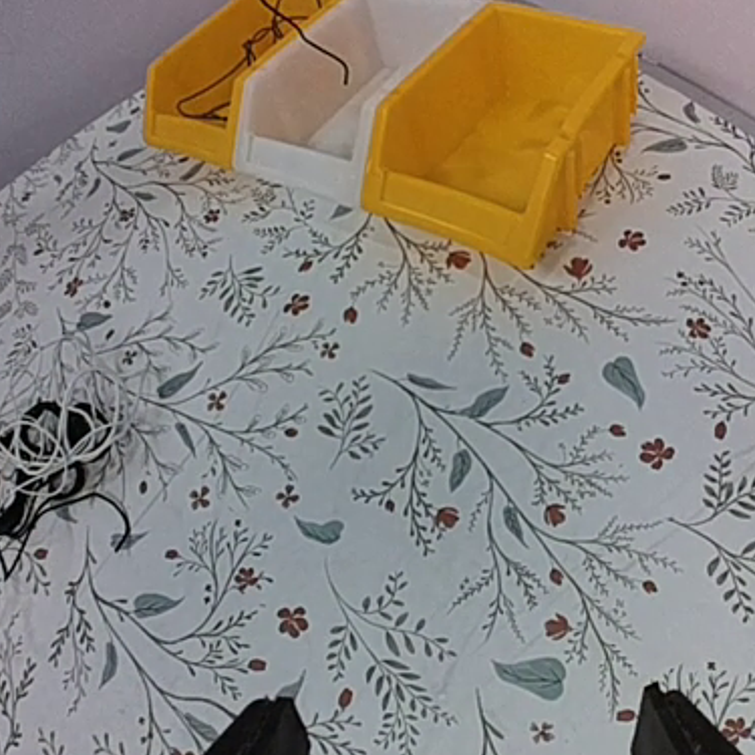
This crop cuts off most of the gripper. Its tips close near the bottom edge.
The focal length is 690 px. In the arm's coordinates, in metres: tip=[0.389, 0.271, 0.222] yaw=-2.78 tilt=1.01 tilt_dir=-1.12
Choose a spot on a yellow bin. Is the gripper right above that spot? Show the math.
Yellow bin: at (496, 135)
Going straight down, the gripper lands at: (536, 748)
Error right in the picture ≈ 0.001 m
Error up in the picture ≈ 0.391 m
Picture right, in the arm's axes = (cos(yaw), sin(yaw)) = (cos(-2.78), sin(-2.78)) = (-0.935, -0.354)
Picture up, in the arm's axes = (-sin(yaw), cos(yaw)) = (0.354, -0.935)
Move = error right × picture right + error up × picture up = 0.001 × (-0.935, -0.354) + 0.391 × (0.354, -0.935) = (0.137, -0.366) m
Goal = tip + move = (0.389, 0.271) + (0.137, -0.366) = (0.526, -0.095) m
Length of the move = √(0.137² + (-0.366)²) = 0.391 m
Lined up (within 0.02 m)? 0.391 ≥ 0.02, so no
